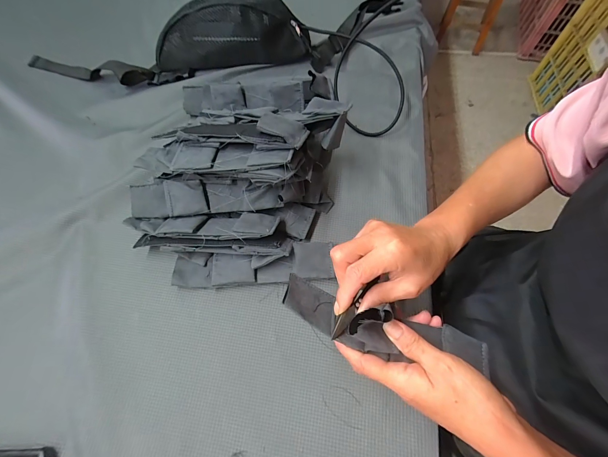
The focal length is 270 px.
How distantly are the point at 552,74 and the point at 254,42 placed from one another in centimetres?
176.3

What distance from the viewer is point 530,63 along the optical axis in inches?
63.21

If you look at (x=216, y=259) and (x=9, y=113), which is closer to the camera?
(x=216, y=259)

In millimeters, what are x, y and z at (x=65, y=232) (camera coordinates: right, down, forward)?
(-341, 5, 391)

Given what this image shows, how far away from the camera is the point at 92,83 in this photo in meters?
0.550

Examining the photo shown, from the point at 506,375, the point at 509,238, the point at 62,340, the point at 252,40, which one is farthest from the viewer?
the point at 252,40

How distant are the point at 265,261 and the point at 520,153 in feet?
1.021

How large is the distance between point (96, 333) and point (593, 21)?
2.066 meters

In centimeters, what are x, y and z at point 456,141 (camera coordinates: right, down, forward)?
(80.0, -45.7, 143.5)

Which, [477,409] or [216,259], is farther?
[216,259]

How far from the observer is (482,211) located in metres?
0.276

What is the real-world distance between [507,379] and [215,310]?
328 millimetres

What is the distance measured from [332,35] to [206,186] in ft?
1.194

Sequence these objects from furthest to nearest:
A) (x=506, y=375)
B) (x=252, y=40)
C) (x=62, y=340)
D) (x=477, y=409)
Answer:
(x=252, y=40)
(x=62, y=340)
(x=506, y=375)
(x=477, y=409)

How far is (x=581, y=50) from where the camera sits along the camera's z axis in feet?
4.208

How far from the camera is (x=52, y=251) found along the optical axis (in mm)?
379

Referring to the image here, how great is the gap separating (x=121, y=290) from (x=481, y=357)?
0.406m

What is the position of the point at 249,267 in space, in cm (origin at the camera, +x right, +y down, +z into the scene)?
(-6.5, 4.6, 33.0)

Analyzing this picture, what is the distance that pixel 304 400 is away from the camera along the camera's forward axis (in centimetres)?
28.9

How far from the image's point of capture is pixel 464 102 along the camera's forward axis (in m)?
1.543

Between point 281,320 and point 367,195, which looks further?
point 367,195

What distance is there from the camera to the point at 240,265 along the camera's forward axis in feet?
1.092

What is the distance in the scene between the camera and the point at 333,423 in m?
0.280
